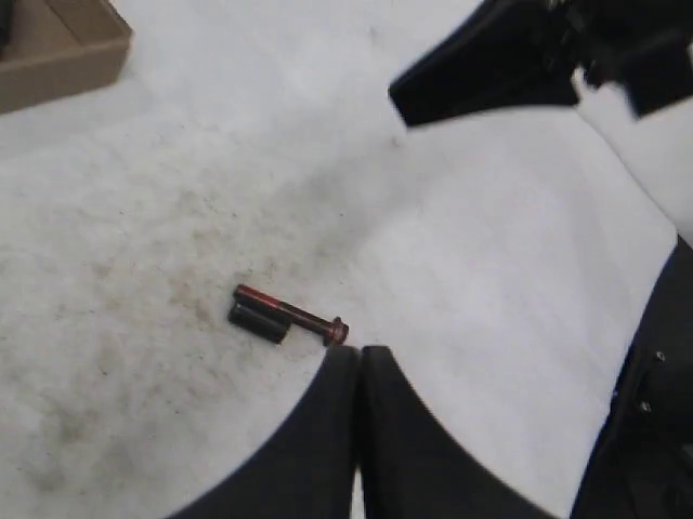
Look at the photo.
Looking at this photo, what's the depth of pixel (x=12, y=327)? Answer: about 0.251 m
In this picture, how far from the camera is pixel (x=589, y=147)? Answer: about 0.646 m
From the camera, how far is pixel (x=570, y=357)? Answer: about 0.441 m
